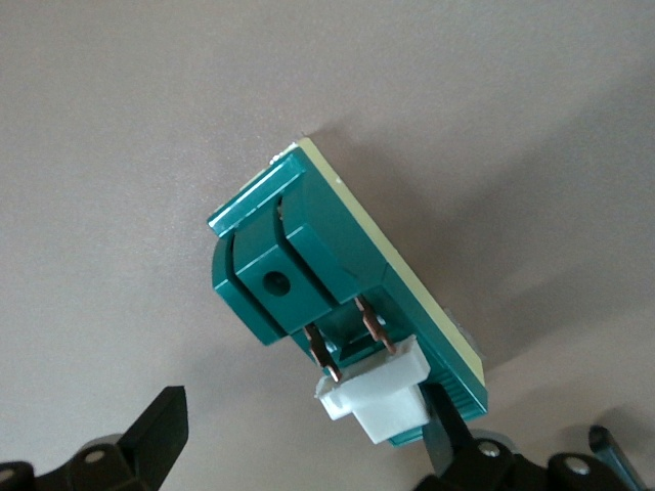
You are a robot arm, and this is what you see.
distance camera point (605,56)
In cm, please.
12 centimeters

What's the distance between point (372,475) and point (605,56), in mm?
214 millimeters

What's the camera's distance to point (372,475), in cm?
21 centimeters

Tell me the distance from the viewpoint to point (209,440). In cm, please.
23 centimeters

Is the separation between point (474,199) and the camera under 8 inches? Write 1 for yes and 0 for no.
1

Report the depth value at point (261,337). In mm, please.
133 millimeters

